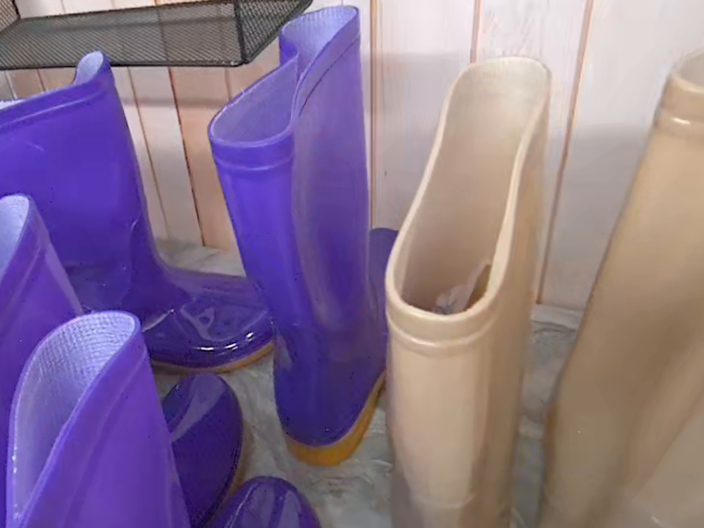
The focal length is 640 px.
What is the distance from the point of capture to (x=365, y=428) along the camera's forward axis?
51.5 cm

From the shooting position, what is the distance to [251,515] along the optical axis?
1.391 ft

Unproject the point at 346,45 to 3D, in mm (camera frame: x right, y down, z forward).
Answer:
(-9, -121, 416)

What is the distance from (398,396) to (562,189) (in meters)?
0.370

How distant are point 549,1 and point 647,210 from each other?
0.868ft

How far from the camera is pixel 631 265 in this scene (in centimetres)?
32.9

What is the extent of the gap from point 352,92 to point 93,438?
0.930ft

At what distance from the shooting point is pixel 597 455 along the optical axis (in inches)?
13.40

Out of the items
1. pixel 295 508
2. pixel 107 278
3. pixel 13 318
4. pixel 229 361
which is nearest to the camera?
pixel 13 318

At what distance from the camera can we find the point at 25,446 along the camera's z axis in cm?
19.5

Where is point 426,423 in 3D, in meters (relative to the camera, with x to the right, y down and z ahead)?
(0.027, 0.059, 0.271)

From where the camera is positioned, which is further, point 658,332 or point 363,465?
point 363,465

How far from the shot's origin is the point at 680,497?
294 millimetres

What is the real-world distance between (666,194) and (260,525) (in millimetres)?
274

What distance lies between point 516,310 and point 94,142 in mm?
328

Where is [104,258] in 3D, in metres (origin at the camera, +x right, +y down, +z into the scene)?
(-0.209, -0.007, 0.517)

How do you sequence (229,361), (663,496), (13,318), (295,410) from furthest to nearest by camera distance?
(229,361)
(295,410)
(663,496)
(13,318)

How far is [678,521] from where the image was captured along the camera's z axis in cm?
30.2

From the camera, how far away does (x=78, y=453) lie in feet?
0.624

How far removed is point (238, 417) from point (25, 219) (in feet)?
0.866

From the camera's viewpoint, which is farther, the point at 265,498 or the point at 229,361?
the point at 229,361

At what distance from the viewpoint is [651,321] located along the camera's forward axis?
0.323 meters

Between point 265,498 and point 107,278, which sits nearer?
point 265,498
